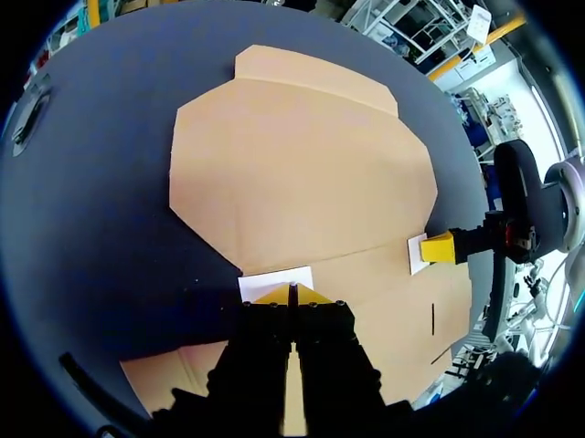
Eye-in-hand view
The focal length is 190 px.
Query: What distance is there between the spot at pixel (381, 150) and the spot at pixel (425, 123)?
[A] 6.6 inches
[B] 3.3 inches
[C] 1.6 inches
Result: [A] 6.6 inches
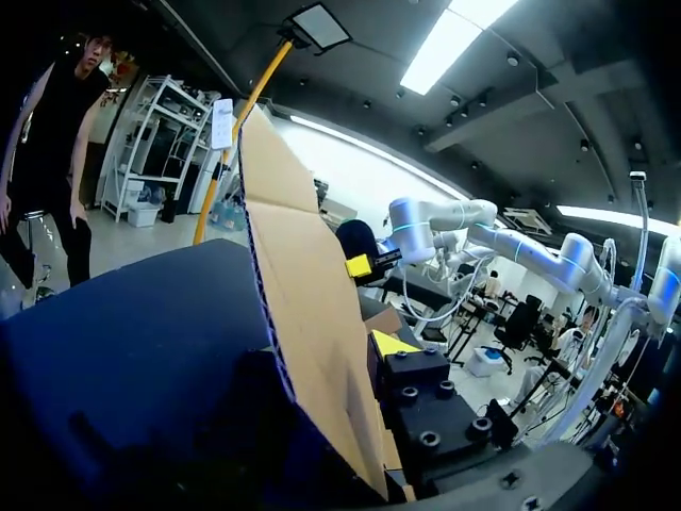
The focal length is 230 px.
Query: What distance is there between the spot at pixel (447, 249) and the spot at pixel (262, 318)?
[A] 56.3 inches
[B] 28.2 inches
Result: [A] 56.3 inches
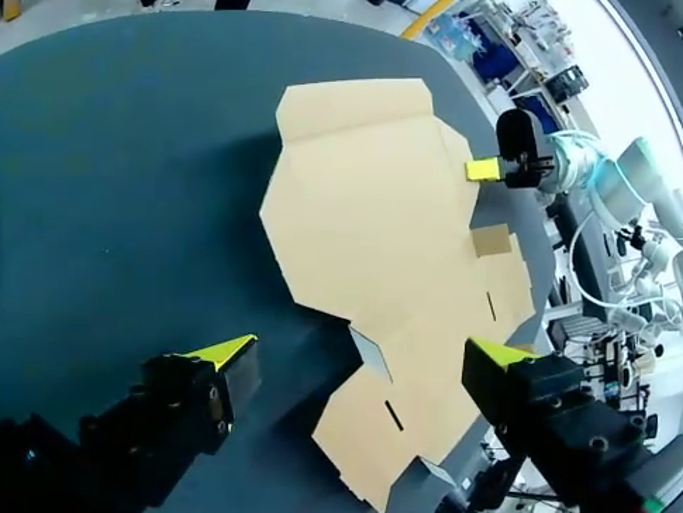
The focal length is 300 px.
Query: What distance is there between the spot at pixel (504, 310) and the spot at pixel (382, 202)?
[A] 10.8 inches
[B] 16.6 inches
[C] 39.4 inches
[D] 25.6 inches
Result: [A] 10.8 inches
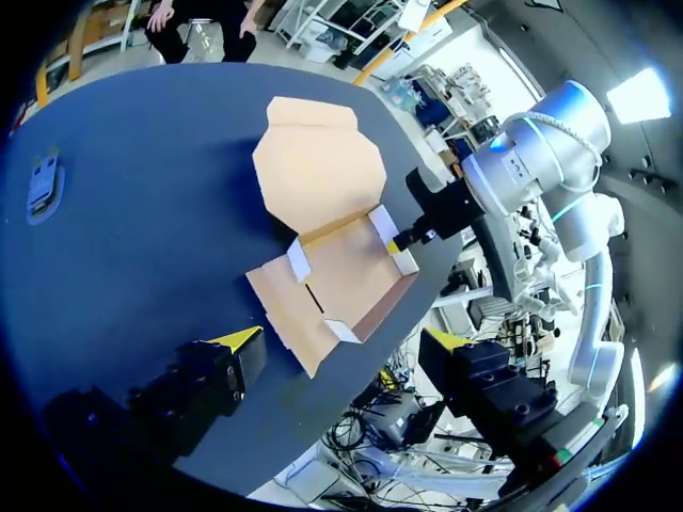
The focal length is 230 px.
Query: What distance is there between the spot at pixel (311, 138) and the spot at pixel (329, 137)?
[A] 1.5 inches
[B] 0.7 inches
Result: [A] 1.5 inches
